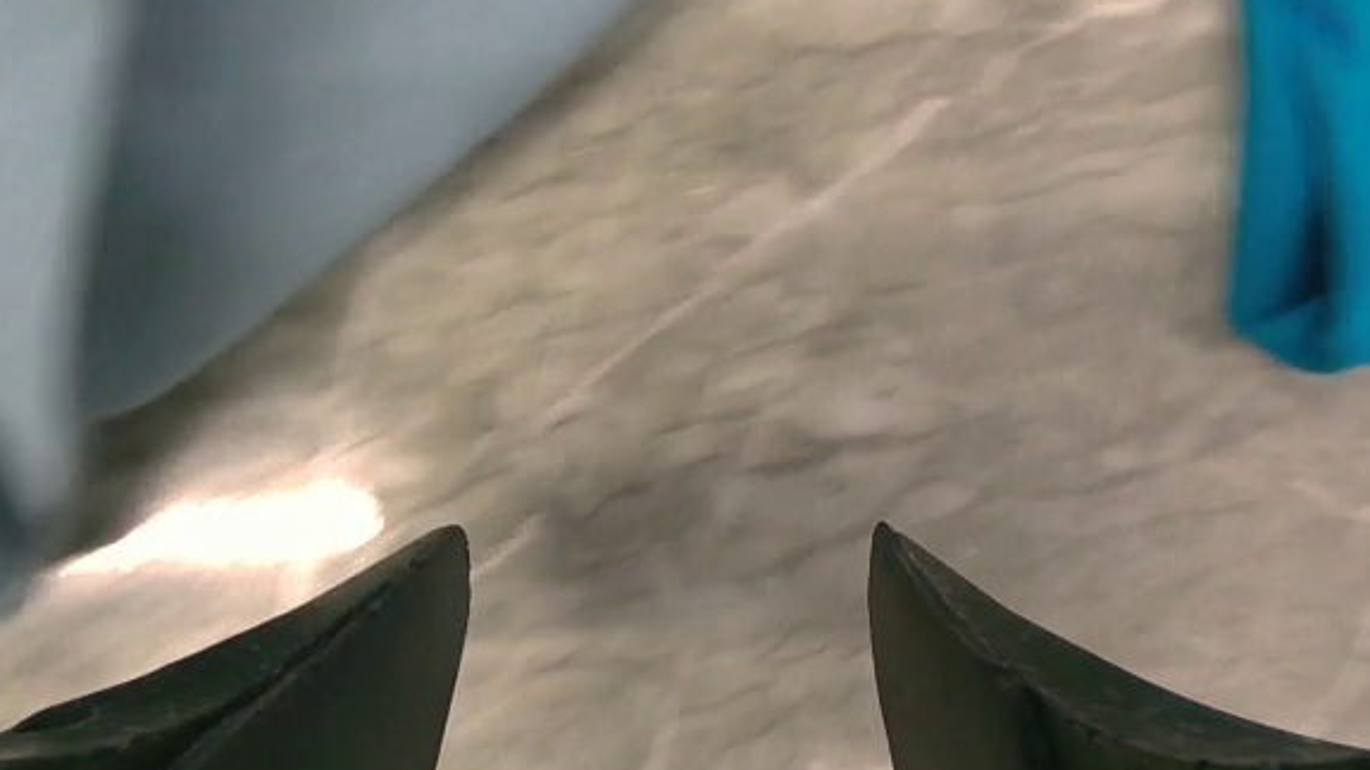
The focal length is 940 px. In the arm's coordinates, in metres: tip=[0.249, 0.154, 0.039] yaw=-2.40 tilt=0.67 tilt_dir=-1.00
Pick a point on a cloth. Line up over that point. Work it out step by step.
Cloth: at (194, 75)
Where the gripper would land: (652, 504)
Gap right in the image: about -0.073 m
Gap up in the image: about 0.075 m
Image right, in the arm's axes = (cos(yaw), sin(yaw)) = (cos(-2.40), sin(-2.40)) = (-0.737, -0.675)
Image up, in the arm's axes = (-sin(yaw), cos(yaw)) = (0.675, -0.737)
Move = gap right * image right + gap up * image up = -0.073 * (-0.737, -0.675) + 0.075 * (0.675, -0.737) = (0.104, -0.006) m
Goal = tip + move = (0.249, 0.154) + (0.104, -0.006) = (0.353, 0.148) m
Length of the move = sqrt(0.104^2 + (-0.006)^2) = 0.104 m
Already lined up (within 0.02 m)? 0.104 >= 0.02, so no
